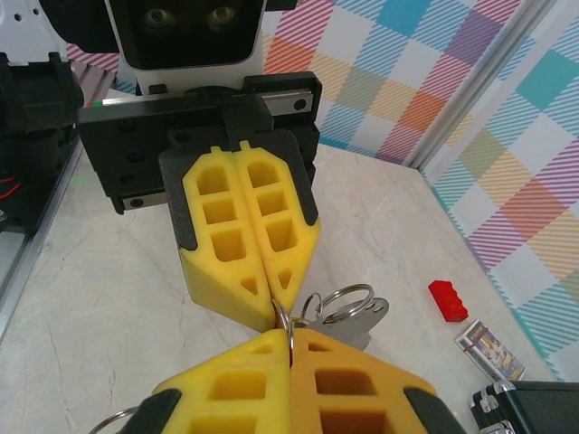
From pixel (339, 382), how far is pixel (453, 72)? Round it. The actual distance between pixel (339, 382) and pixel (453, 72) is close to 87 cm.
As seen in the photo, which lies farther from the camera: pixel (255, 381) or pixel (27, 355)? Looking at pixel (255, 381) and pixel (27, 355), the one further back is pixel (27, 355).
Any idea how far pixel (255, 381) is from pixel (31, 98)? Round it. The vector from pixel (255, 381) to pixel (31, 98) has a length of 39 cm.
What's the distance to pixel (339, 382) from the camera position? Round it. The distance from the camera to pixel (339, 382) comes out to 7 cm.
